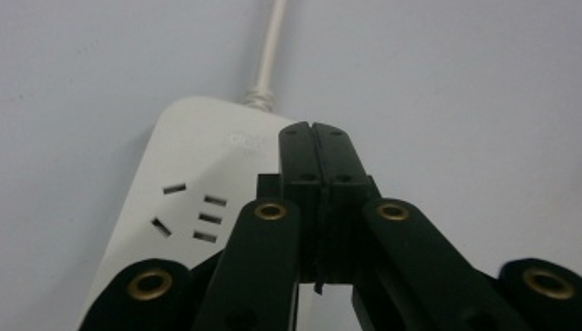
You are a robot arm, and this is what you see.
**the strip seen at (179, 198) or pixel (473, 183) nearer to camera**
strip seen at (179, 198)

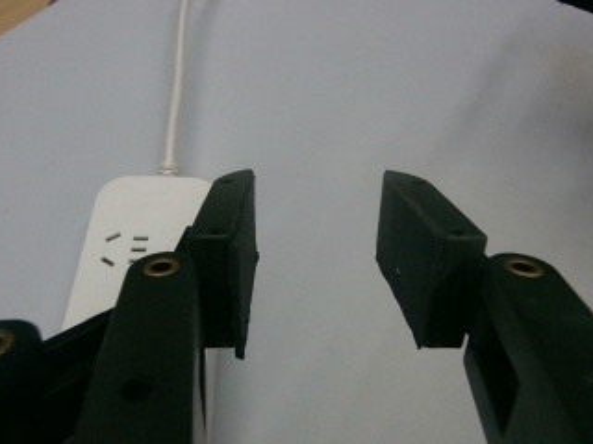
**the power strip seen at (128, 245) or pixel (54, 217) nearer to camera**
power strip seen at (128, 245)

